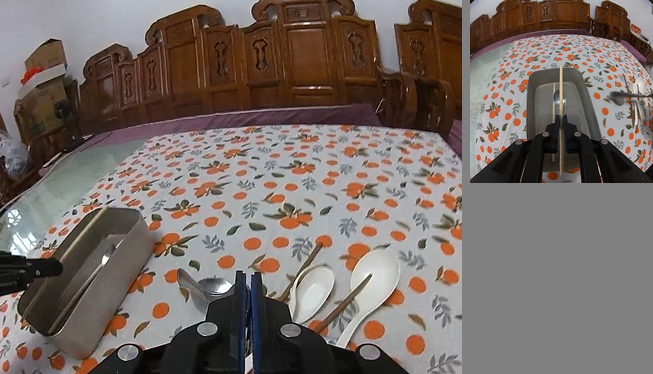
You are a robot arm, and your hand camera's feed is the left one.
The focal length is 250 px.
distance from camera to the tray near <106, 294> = 239 millimeters
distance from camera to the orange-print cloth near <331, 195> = 354 millimeters
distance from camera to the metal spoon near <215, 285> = 251 millimeters
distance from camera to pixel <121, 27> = 1410 millimeters
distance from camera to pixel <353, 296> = 207 millimeters
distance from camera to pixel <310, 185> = 386 millimeters
